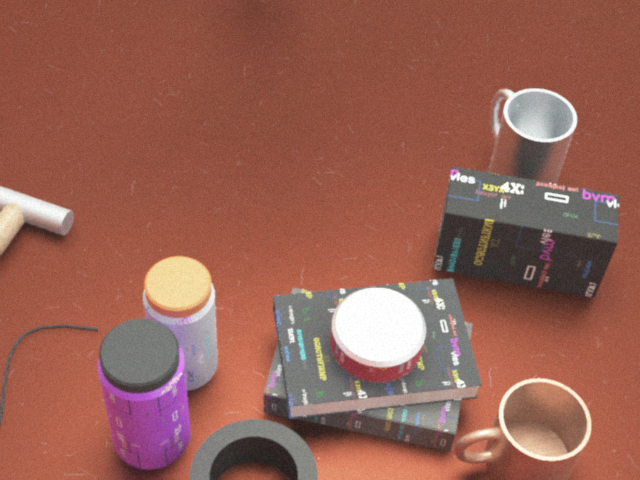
At what distance from the camera does the jar @ column 185, row 313 appear? Measure in millimetres. Leave out the unit.
961
Please report the distance between the lens and the spot at column 89, row 360. Measure in millimetres. Leave out the unit.
1079
how far away is the book @ column 348, row 393 from the camera in this shot
Measure in millimetres. Leave out the unit.
1004
Range to the mug @ column 534, row 428? Measure in millimetres. Leave out the unit.
1053
How far apart are the mug @ column 534, row 428 and the jar @ column 185, row 313 in real space, point to point? Measure in millimetres. Leave out the unit.
348
